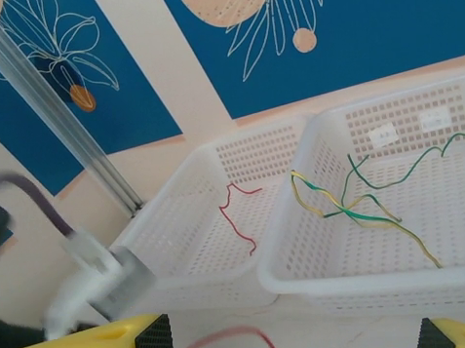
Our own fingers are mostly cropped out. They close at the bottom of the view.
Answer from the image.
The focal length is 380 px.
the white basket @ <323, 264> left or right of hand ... right
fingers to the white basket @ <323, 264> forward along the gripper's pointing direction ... 306 millimetres
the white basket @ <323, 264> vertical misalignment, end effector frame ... 204 millimetres down
